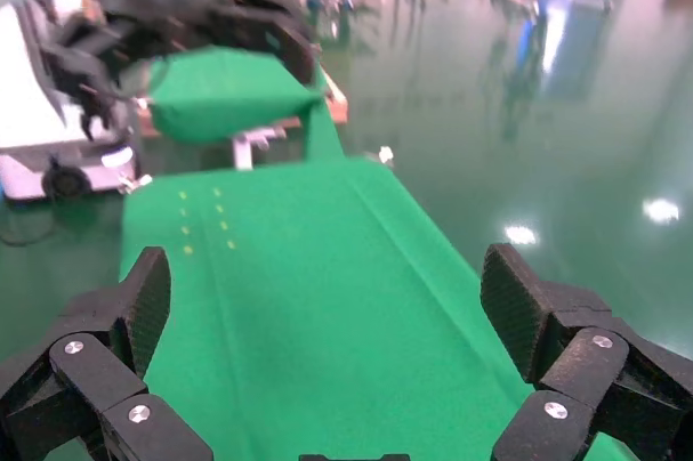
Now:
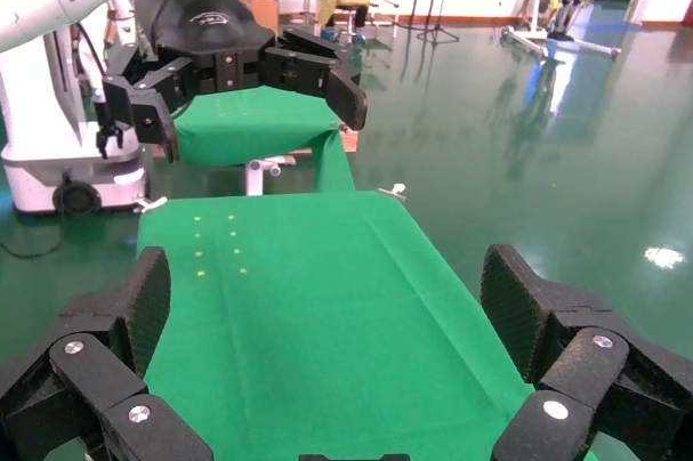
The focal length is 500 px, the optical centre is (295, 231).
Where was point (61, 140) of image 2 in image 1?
[45, 125]
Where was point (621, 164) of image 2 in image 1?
[616, 120]
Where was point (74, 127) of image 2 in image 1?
[58, 110]
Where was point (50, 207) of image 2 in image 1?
[40, 192]
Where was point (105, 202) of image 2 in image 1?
[95, 185]
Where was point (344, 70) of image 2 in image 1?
[294, 25]
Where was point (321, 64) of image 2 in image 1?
[267, 19]
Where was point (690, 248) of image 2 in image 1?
[687, 203]
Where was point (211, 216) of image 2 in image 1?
[197, 191]
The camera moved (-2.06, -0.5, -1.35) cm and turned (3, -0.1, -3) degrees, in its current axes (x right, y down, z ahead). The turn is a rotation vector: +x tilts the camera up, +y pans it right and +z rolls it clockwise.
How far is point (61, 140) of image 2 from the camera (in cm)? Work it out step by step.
In image 1: (45, 125)
Lens distortion: small
Without the rotation = (45, 125) rotated by (-3, 0.1, 3) degrees = (54, 139)
Parallax in x = 54 - 61 = -7 px, too small to triangulate
Estimated depth ≈ 201.1 cm
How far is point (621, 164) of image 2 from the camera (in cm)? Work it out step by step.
In image 1: (616, 120)
Lens distortion: small
Without the rotation = (616, 120) rotated by (-3, 0.1, 3) degrees = (619, 164)
Parallax in x = 619 - 621 = -2 px, too small to triangulate
Estimated depth ≈ 275.1 cm
